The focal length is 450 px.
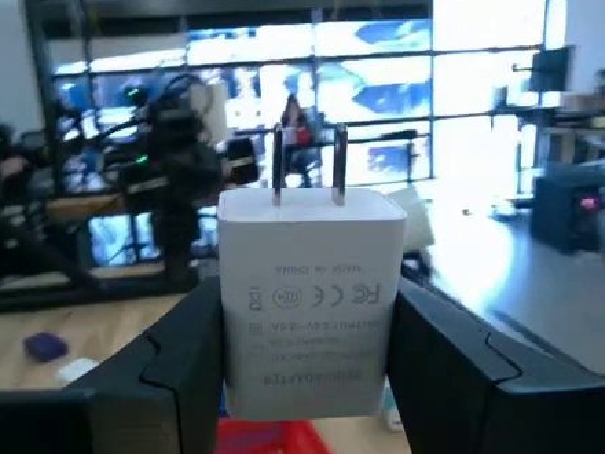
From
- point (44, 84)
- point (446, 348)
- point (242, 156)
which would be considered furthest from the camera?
point (44, 84)

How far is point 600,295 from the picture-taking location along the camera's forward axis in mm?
2635

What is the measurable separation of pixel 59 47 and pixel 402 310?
13.268 feet

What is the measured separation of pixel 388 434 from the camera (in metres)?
0.414

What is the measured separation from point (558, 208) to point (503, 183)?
0.945 metres

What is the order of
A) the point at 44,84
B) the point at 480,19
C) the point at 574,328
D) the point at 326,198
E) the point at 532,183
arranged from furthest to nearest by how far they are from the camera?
1. the point at 480,19
2. the point at 532,183
3. the point at 574,328
4. the point at 44,84
5. the point at 326,198

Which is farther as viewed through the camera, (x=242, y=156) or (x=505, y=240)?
(x=505, y=240)

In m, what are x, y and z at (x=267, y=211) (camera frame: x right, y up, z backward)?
(-0.007, 0.003, -0.089)

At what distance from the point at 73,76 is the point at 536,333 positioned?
142.23 inches

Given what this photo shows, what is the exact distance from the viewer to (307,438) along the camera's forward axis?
338 millimetres

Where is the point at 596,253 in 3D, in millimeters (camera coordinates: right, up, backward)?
(2038, -186, -3257)

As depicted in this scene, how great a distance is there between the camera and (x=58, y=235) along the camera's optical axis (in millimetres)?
1622

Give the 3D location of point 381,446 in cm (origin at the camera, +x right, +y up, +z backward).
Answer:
(6.9, -19.3, -39.9)

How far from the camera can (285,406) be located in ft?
0.323

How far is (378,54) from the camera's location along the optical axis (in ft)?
14.153

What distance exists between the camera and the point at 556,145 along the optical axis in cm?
367.5

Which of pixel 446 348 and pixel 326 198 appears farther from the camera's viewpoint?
pixel 326 198

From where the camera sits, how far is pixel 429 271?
756mm

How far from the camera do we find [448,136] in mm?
4512

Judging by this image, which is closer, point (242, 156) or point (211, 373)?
point (211, 373)

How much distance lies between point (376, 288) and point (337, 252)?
11 millimetres

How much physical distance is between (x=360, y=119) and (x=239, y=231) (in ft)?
14.750

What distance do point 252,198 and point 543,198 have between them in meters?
3.771
